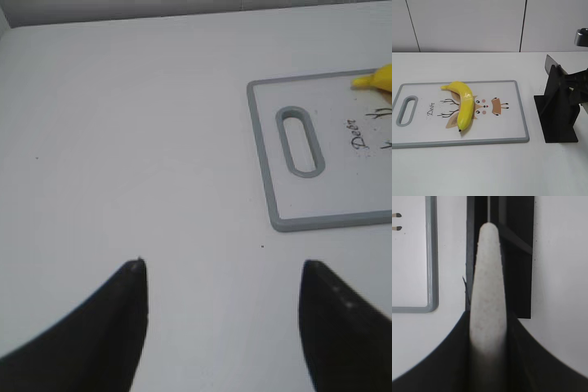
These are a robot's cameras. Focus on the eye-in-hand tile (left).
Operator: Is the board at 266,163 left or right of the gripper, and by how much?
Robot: Looks like 5.2 centimetres to the right.
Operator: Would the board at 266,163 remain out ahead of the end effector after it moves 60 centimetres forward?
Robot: no
